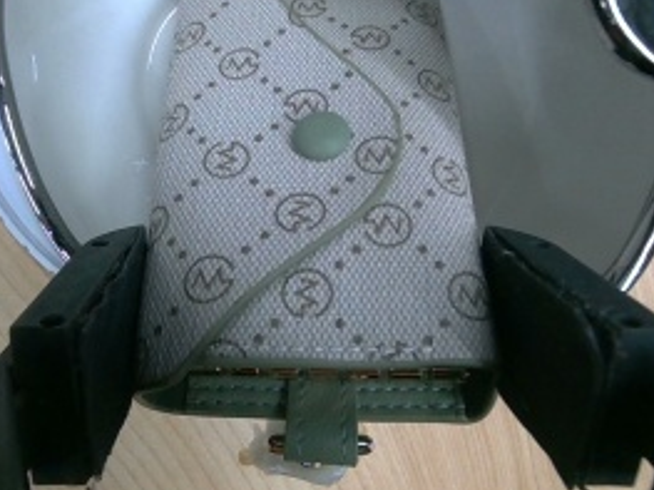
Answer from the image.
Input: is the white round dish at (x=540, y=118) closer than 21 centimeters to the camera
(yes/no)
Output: yes
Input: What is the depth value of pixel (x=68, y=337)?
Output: 6.1 centimeters
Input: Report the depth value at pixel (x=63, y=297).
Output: 6.8 centimeters
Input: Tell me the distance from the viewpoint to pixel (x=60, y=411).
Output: 6.4 centimeters
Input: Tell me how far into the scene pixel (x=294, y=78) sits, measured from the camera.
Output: 10.1 centimeters
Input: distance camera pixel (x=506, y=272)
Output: 8.7 centimeters
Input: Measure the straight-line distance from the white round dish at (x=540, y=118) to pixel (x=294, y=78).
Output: 5.7 centimeters
